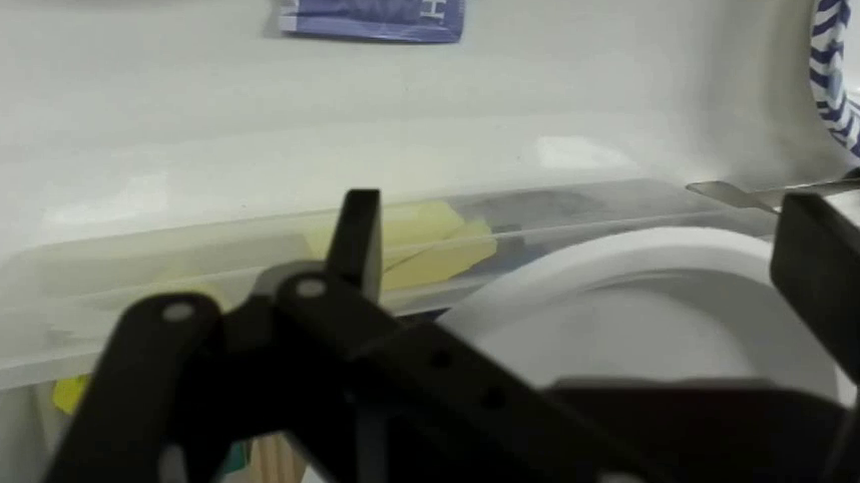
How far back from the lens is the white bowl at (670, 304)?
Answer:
The white bowl at (670, 304) sits about 257 mm away.
